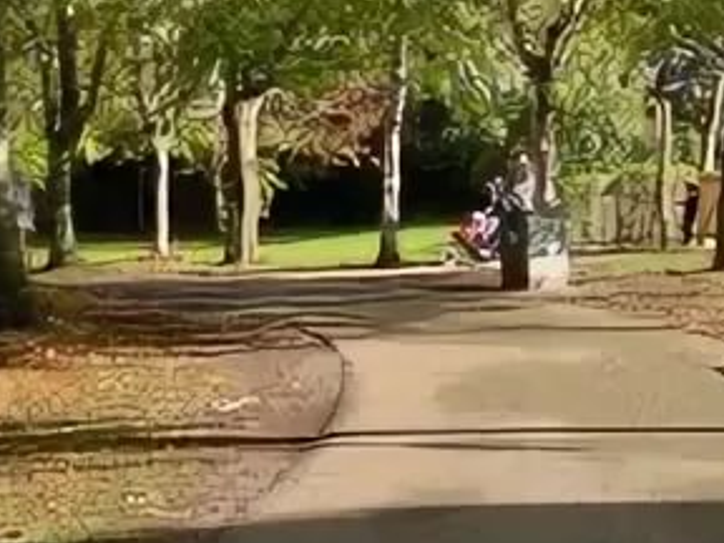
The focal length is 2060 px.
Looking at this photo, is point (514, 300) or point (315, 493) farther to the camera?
point (514, 300)

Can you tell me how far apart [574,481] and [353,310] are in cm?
1273

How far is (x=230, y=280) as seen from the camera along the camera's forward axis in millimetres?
31341

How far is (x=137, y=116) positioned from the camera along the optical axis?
1609 inches

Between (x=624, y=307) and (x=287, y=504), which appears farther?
(x=624, y=307)

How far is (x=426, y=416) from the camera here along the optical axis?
541 inches

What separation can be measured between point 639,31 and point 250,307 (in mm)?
9706

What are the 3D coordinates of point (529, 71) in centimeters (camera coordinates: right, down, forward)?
(229, -274, 2813)

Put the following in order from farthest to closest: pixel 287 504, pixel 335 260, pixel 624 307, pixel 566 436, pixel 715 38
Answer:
pixel 335 260 → pixel 715 38 → pixel 624 307 → pixel 566 436 → pixel 287 504

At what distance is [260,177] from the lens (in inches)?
1585

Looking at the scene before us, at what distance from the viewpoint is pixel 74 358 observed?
18.6 meters

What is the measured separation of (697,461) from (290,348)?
8.24m

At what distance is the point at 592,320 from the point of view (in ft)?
69.0

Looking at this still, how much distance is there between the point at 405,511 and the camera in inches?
400

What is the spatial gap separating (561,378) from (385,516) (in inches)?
231

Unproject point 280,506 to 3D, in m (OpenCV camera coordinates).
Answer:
(-0.41, 1.18, 10.38)

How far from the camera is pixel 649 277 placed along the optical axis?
27966mm

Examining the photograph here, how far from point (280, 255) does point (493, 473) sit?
29588mm

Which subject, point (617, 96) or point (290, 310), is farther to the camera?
point (617, 96)

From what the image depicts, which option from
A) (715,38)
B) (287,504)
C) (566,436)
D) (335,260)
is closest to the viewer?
(287,504)

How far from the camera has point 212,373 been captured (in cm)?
1730

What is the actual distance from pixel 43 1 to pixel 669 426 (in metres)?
18.6

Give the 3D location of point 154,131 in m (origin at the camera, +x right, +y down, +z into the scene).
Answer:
(-3.92, -2.64, 39.32)
